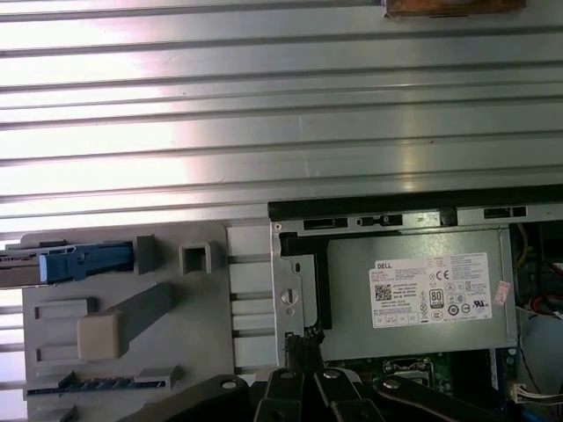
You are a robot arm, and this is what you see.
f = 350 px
Input: Tell me the distance between the camera and the disk seen at <84, 261>.
[1] 12 cm
[2] 6 cm
[3] 25 cm
Output: 3
Input: Given point <48, 114> and point <282, 330>, return the one farther from the camera.
[1] point <48, 114>
[2] point <282, 330>
Output: 1
Input: How far away from the viewer does point <432, 383> sit?
[1] 9 cm
[2] 18 cm
[3] 35 cm
Output: 3
Input: Depth of point <264, 147> from the viewer?
[1] 53 cm
[2] 75 cm
[3] 38 cm
Output: 3
Input: Measure the straight-line distance from point <431, 213> to the disk seen at <84, 261>.
[1] 24 cm
[2] 17 cm
Output: 1
Input: What's the depth to point <431, 213>?
[1] 21 cm
[2] 10 cm
[3] 45 cm
Output: 1
